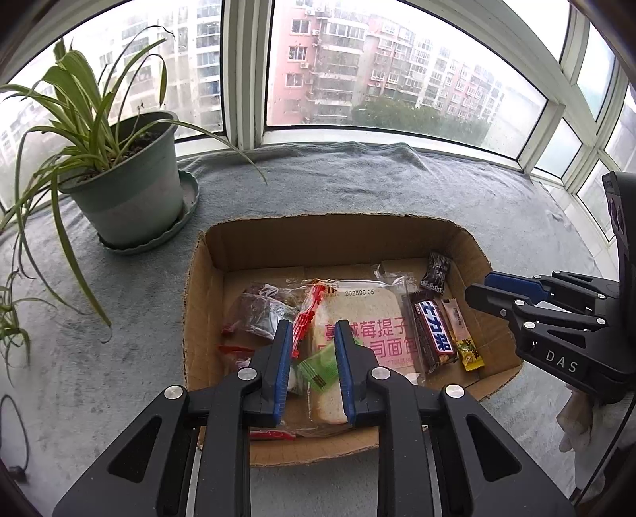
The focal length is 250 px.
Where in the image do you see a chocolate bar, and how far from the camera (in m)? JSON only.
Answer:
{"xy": [433, 336], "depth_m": 0.187}

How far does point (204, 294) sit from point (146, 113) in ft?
0.820

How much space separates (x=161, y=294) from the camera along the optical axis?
0.208 m

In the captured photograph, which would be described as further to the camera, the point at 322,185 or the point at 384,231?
the point at 322,185

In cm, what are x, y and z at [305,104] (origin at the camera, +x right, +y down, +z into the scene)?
(-1.3, -27.6, 36.0)

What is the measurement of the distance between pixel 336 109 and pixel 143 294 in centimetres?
41.7

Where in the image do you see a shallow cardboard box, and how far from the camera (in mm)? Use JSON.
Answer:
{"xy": [318, 235], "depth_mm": 214}

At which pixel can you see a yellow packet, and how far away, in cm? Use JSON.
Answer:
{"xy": [467, 348], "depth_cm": 19.6}

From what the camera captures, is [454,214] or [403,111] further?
[403,111]

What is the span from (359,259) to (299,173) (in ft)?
0.566

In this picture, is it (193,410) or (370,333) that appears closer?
(193,410)

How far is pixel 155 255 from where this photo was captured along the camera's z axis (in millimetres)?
231

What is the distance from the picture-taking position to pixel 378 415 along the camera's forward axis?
6.5 centimetres

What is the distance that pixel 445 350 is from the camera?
179 mm

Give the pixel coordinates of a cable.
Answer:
(16, 469)

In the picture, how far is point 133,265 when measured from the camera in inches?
8.66

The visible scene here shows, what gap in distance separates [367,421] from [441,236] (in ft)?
0.739

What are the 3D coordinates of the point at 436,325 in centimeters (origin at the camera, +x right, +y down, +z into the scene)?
(10.9, 5.5, 19.3)

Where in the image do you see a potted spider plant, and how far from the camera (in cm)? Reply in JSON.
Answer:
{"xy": [127, 187], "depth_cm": 16.5}

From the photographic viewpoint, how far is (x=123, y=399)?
5.60 inches

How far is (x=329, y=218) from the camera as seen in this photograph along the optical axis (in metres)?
0.203

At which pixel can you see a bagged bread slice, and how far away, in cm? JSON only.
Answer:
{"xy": [370, 318], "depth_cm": 17.5}

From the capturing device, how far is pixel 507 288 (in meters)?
0.147
